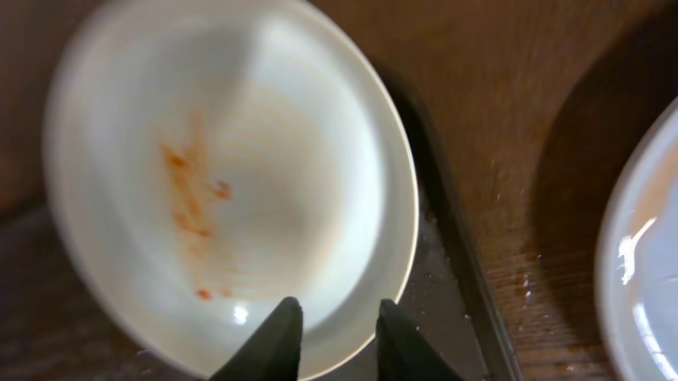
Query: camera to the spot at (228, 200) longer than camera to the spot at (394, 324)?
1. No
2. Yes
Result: 2
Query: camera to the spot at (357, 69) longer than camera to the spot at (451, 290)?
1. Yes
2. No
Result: 2
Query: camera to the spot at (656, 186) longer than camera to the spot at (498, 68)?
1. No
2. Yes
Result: 1
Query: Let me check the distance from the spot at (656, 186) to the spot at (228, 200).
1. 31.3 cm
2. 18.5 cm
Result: 2
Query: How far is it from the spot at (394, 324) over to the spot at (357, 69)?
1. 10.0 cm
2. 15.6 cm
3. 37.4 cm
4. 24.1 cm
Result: 1
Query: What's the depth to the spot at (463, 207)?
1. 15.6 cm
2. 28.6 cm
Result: 1
